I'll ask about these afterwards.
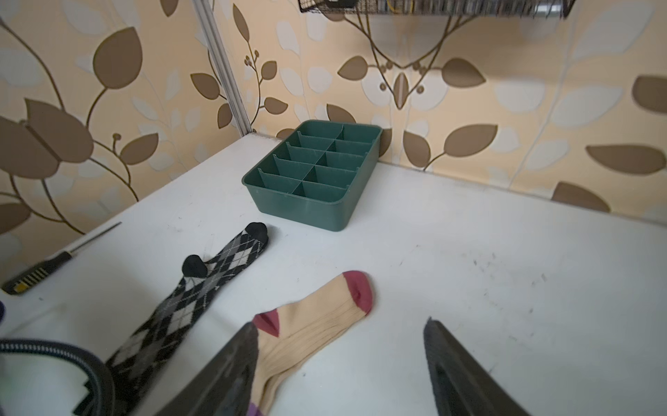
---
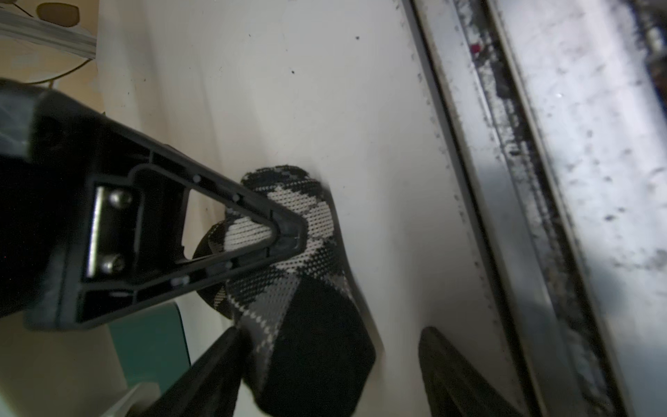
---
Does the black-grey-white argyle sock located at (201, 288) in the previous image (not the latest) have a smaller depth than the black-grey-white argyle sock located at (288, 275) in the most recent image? nope
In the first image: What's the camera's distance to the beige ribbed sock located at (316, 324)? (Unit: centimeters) ~34.5 centimetres
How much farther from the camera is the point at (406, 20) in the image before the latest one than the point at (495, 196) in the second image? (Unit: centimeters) 38.9 centimetres
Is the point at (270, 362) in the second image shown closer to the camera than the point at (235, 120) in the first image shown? yep
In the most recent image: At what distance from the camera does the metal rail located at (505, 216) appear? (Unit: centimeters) ~7.5 centimetres
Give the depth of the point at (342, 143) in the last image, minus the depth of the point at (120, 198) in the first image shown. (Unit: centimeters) -52.2 centimetres
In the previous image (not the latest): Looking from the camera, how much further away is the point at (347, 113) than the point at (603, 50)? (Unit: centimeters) ~28.9 centimetres
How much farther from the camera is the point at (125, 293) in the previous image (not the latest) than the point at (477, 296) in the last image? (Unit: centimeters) 33.2 centimetres
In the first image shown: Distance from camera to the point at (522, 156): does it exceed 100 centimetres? nope
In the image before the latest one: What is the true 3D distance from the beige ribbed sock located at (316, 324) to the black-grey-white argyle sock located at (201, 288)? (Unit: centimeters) ~21.1 centimetres
